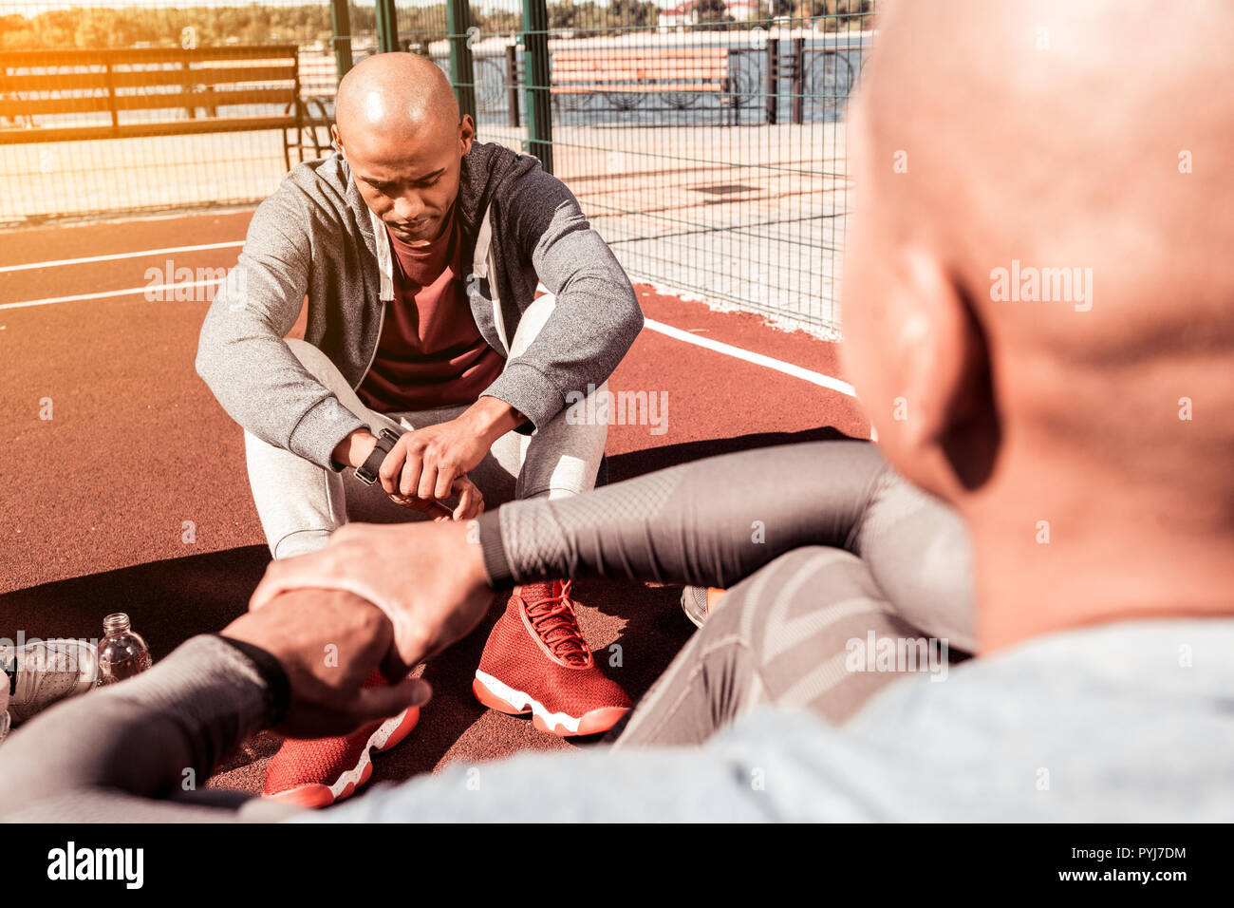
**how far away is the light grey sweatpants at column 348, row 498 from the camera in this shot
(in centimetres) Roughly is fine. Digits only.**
214

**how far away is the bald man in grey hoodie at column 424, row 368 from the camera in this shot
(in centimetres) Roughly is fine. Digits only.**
228

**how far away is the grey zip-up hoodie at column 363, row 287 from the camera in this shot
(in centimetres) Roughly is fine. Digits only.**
221

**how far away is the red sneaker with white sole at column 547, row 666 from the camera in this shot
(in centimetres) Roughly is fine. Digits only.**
203

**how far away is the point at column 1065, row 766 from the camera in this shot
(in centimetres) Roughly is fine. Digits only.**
100

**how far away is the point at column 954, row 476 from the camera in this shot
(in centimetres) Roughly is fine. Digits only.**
110

